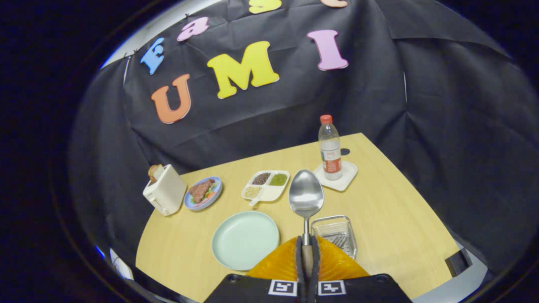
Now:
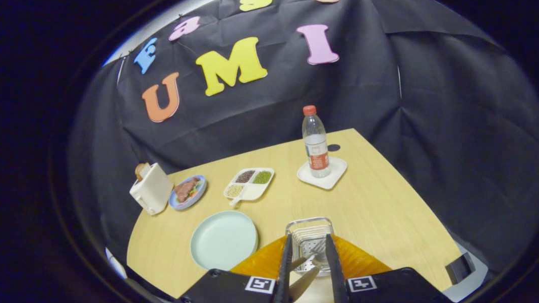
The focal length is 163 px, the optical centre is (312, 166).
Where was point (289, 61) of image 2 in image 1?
[300, 66]
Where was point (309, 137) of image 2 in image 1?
[324, 143]
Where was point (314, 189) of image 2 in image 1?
[328, 191]
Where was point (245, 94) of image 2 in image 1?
[257, 97]
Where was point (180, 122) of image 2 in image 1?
[192, 124]
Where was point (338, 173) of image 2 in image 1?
[349, 176]
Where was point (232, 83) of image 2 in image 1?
[244, 86]
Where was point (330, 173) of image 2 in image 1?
[342, 176]
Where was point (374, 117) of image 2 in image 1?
[381, 121]
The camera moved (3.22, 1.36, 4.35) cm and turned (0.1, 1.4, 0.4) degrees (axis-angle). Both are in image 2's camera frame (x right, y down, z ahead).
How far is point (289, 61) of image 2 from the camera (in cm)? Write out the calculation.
In image 1: (300, 66)
Lens distortion: too large to triangulate
Estimated depth ~ 65.1 cm
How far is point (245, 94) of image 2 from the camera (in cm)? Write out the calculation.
In image 1: (257, 97)
Lens distortion: too large to triangulate
Estimated depth ~ 70.4 cm
